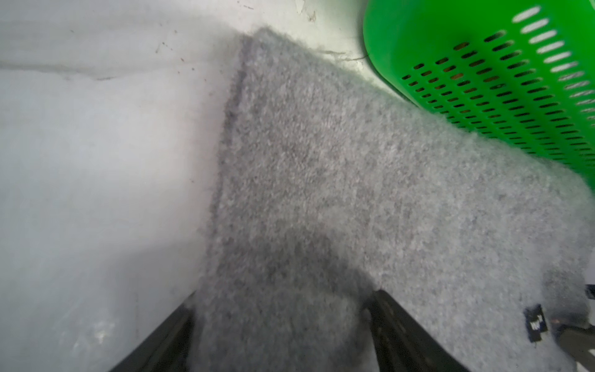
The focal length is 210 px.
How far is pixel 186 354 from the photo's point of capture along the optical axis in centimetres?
7.9

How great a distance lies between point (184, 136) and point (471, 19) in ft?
0.45

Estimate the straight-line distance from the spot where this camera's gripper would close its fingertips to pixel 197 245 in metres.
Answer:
0.05

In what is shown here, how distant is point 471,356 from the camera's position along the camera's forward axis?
11.9cm

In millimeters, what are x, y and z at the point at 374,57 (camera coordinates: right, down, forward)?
(54, -79, 139)

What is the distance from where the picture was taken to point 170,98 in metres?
0.10

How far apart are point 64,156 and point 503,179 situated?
23.1 cm

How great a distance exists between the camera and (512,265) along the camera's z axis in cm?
13.8

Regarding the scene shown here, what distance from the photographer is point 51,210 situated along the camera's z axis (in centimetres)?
8.0

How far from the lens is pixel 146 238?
0.298 ft

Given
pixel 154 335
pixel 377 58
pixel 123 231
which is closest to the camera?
pixel 154 335

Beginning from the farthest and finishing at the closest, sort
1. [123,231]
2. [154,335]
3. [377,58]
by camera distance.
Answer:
[377,58] > [123,231] > [154,335]

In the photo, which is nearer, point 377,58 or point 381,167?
point 381,167

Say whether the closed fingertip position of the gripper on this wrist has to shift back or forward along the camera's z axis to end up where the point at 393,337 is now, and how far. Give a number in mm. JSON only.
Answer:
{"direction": "back", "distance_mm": 19}

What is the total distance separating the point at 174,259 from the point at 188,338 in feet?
0.10

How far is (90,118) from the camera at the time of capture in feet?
0.29

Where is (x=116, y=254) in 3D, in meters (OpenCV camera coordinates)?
(-0.074, 0.028, 0.086)

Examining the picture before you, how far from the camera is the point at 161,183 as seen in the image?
0.10 m

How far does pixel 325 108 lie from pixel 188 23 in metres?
0.09

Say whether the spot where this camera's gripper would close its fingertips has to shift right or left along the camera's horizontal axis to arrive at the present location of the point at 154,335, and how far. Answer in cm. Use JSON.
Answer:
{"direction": "left", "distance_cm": 4.6}

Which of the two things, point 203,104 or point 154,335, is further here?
point 203,104

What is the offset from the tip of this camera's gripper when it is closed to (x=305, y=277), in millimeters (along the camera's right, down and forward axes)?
(4, -12, -5)

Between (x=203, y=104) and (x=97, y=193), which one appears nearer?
(x=97, y=193)

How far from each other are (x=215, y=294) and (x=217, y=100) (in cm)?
8.7

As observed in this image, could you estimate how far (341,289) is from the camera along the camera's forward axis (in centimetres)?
9.4

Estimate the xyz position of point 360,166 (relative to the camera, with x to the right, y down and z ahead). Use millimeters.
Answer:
(32, -8, 100)

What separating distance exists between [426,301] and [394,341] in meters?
0.05
